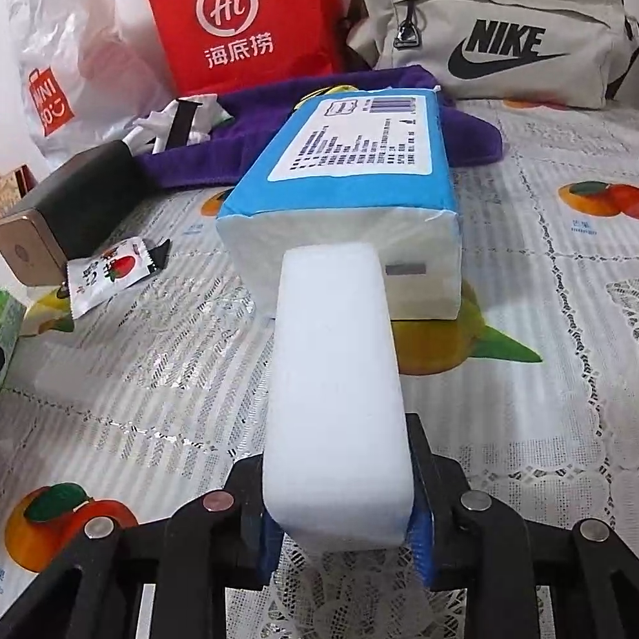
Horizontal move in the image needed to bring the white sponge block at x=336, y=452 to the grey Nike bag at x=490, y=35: right.
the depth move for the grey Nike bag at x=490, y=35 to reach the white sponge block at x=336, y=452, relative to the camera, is closer
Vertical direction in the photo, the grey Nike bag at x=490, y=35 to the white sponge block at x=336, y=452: down.
